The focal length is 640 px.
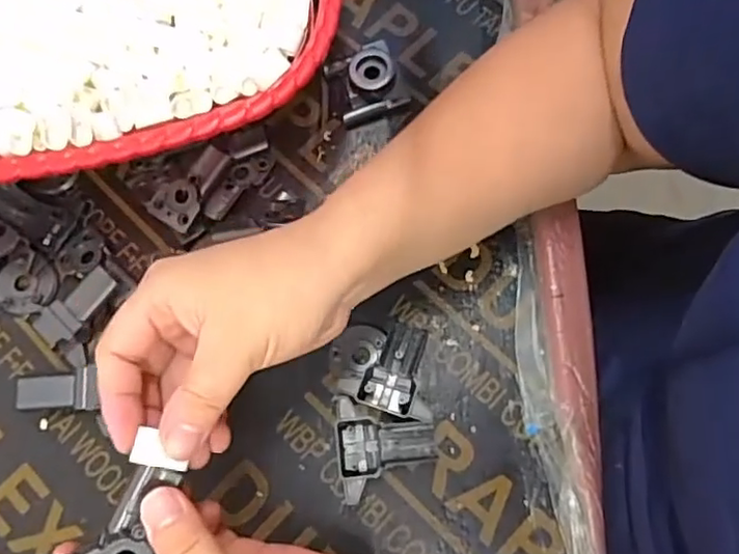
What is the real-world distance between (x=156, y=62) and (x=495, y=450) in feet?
1.10

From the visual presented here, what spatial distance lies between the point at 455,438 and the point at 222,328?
0.17m

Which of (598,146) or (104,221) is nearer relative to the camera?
(598,146)

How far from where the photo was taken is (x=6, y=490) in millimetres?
391

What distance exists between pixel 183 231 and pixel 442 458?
217 millimetres

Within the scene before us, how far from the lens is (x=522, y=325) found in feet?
1.31

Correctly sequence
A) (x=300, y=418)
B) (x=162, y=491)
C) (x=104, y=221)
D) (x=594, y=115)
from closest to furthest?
(x=162, y=491), (x=594, y=115), (x=300, y=418), (x=104, y=221)

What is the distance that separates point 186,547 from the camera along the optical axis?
269mm

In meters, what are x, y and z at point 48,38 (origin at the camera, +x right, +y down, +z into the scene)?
(-0.204, -0.152, 0.410)

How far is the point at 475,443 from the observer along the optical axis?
38.3 centimetres

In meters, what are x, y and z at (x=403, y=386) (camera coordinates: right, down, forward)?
(0.020, 0.065, 0.385)

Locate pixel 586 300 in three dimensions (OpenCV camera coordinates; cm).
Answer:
(13.2, 1.4, 39.1)

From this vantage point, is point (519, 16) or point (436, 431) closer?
point (436, 431)

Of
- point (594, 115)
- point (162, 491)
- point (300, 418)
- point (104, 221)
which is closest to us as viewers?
point (162, 491)

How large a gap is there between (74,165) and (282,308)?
0.545ft

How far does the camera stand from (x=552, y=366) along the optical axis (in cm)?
38.7

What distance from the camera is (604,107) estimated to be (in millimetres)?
351

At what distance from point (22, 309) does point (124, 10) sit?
0.21m

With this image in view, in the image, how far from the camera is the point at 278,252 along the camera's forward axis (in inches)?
11.75

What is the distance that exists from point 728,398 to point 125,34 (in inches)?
16.20

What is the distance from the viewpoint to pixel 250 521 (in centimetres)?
37.6

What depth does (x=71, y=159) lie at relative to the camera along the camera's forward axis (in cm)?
36.2

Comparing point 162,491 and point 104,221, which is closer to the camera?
point 162,491
